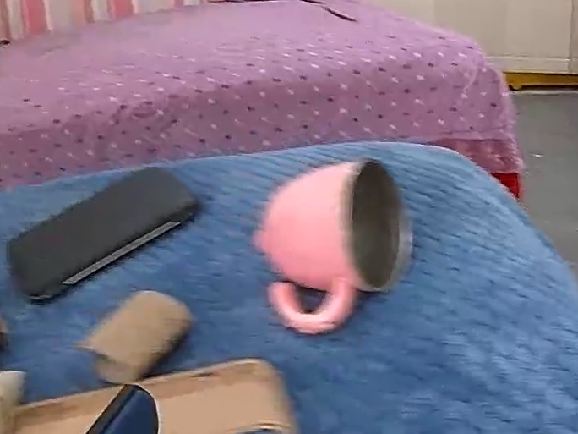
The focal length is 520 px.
Q1. Rotating the image by a half turn, which half holds the cardboard tube, right or left?
A1. right

Q2. Turn this picture upside down. Is the black phone then on the left or right of the tipped pink cup?
A2. right

Q3. Slicing the image top to bottom at a point between the tipped pink cup and the black phone, would the black phone be in the right or left half?
A3. left

Q4. Splitting the photo down the middle, which half would be wrong to throw away if the cardboard tube is needed, right or left?
A4. left

